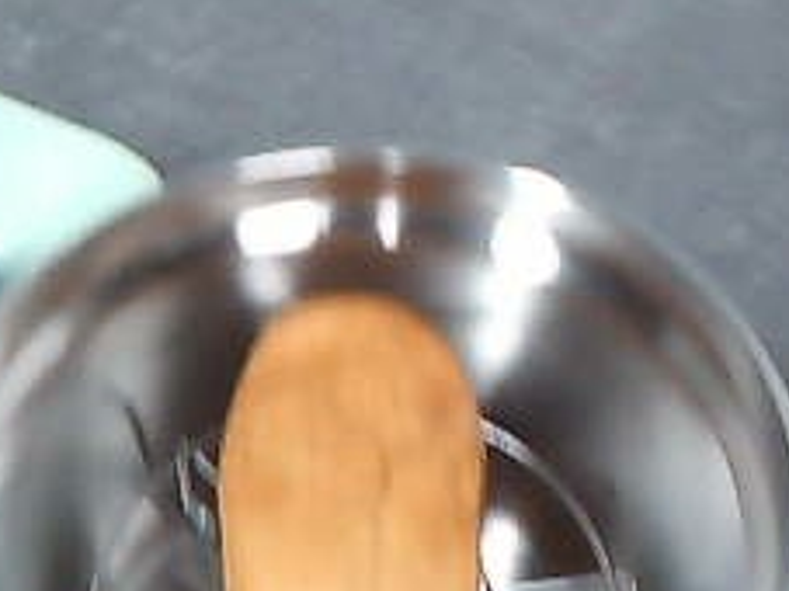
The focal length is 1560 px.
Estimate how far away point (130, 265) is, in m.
0.31
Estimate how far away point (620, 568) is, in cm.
30.3
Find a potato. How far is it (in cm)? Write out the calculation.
Position in the image: (352, 422)
Edge pixels: (220, 526), (477, 526)
Size in the image = 477 − 220 = 257 px
Actual size ≈ 4.6 cm
Distance = focal length × actual size / size in the image = 1560 × 4.6 / 257 = 27.9 cm
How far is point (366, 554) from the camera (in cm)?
27.3
